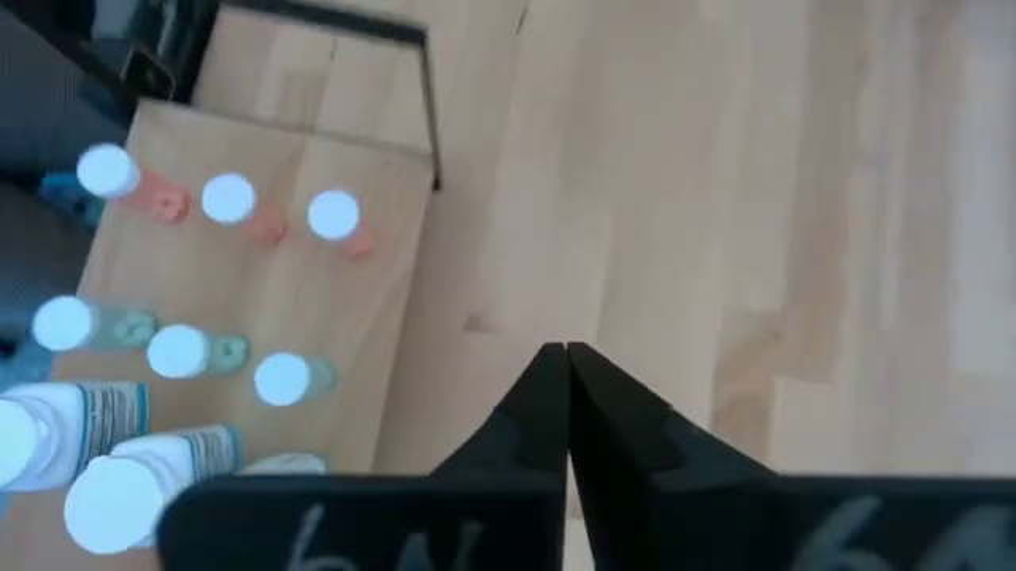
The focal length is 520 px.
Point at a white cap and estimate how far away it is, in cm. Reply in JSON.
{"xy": [107, 167], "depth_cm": 26.2}
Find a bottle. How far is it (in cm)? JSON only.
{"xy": [132, 481], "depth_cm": 22.2}
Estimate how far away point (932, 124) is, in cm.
43.3
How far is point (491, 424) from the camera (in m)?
0.070
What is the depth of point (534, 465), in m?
0.060
